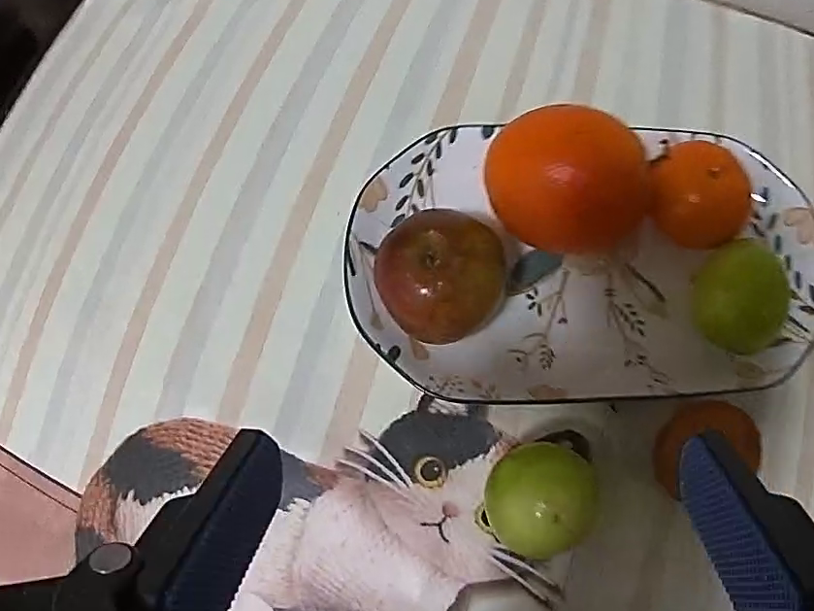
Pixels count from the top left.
Q: If the robot exchanged the positions of the tangerine at pixel x=568, y=180 and the red apple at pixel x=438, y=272, would the tangerine at pixel x=568, y=180 appear on the right or left of the red apple?
A: left
Q: If this photo were mirrored left-to-right, would the red apple appear on the right or left of the tangerine at pixel x=568, y=180?
A: right
Q: If a scanner read this picture from top to bottom, which of the green fruit at pixel x=540, y=492 or the red apple would get scanned last?
A: the green fruit
